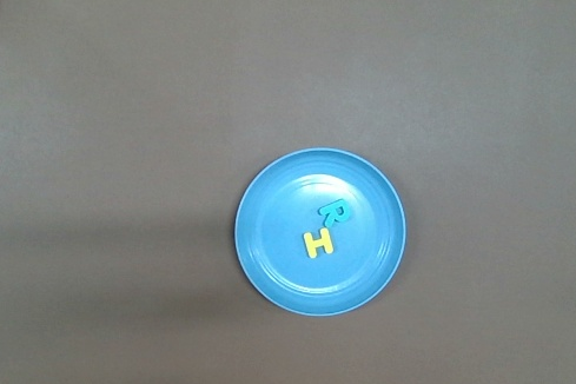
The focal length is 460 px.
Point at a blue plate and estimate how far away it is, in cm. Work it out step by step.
Position in the image: (275, 276)
Edges: (234, 232), (406, 232)
Span in pixels = 406 − 234 = 172 px
Actual span ≈ 19.9 cm
Depth = focal length × actual span ÷ span in pixels = 460 × 19.9 ÷ 172 = 53.2 cm
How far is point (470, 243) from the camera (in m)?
0.549
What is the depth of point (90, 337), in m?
0.586
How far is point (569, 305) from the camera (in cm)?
55.8
